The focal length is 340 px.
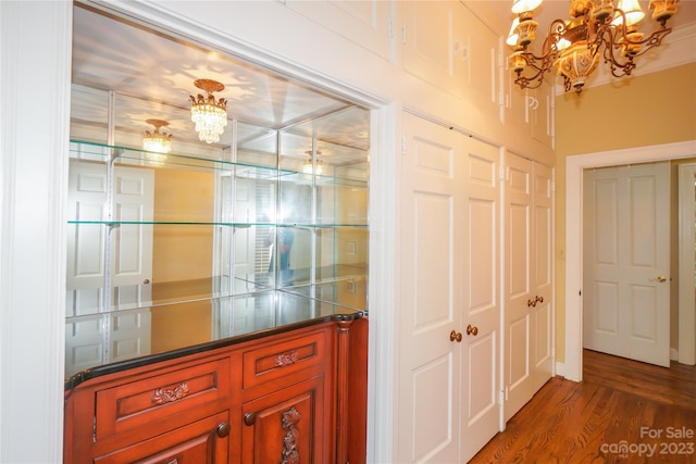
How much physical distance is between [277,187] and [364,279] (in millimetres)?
903

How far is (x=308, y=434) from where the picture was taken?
1467 millimetres

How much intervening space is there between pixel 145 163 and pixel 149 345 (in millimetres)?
1022

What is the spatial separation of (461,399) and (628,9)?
215 cm

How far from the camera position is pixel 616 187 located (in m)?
3.81

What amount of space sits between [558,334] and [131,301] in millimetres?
3566

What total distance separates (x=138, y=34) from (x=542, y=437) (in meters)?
3.22

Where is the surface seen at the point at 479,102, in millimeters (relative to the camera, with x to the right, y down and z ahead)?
(819, -809, 2096)

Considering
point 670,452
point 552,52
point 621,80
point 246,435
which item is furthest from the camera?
point 621,80

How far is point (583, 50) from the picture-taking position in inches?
68.5

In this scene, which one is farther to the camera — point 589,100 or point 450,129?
point 589,100

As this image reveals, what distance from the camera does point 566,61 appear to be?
181 centimetres

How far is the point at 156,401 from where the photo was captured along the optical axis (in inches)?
41.8

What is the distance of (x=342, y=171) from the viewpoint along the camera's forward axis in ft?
7.27

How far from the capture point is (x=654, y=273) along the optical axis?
3.54m

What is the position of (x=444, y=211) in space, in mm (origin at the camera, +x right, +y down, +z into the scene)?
(523, -112, 1820)

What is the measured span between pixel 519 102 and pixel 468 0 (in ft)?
3.12

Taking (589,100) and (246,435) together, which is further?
(589,100)

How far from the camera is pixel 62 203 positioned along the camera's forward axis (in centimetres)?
78

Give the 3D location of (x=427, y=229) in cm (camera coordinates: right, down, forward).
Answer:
(41, -1, 173)

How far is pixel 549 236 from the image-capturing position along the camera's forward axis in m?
3.12

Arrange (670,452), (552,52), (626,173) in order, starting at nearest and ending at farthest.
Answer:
(552,52) < (670,452) < (626,173)

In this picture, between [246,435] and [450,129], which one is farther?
[450,129]
